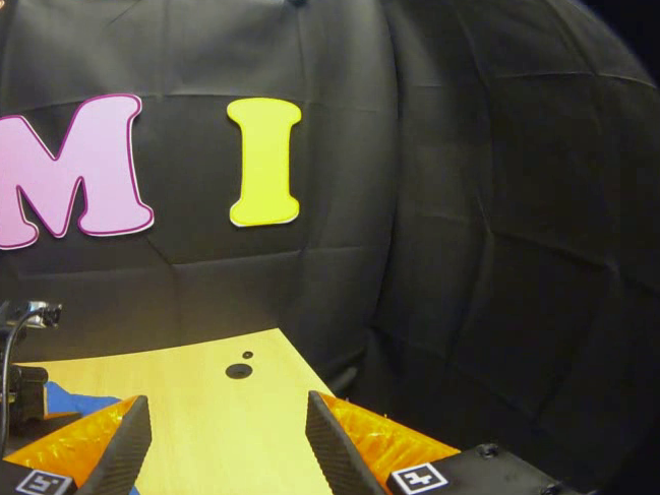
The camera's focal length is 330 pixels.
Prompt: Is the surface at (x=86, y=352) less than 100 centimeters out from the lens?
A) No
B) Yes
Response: B

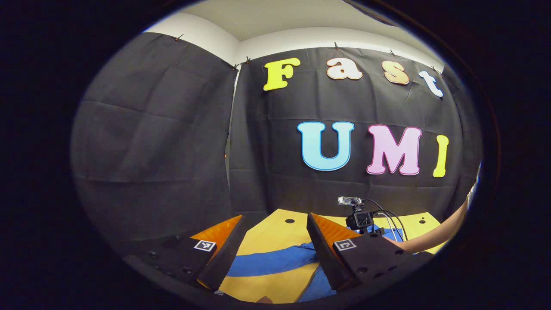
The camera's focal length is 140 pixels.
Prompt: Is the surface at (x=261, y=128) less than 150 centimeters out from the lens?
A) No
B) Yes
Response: B

